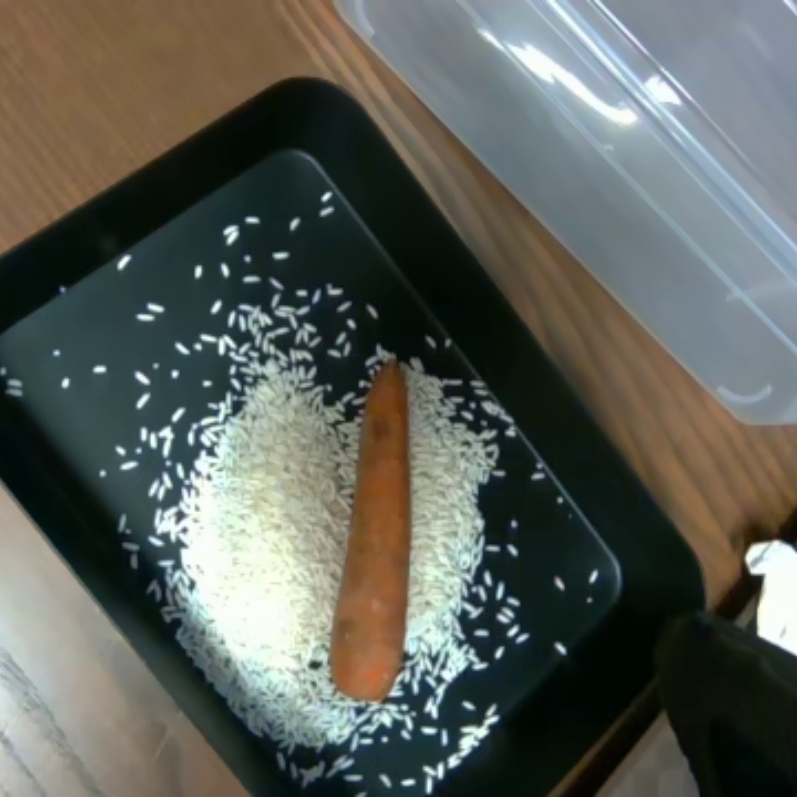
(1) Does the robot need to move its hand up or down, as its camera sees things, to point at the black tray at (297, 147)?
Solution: up
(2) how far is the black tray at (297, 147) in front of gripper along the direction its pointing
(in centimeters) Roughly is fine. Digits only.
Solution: 25
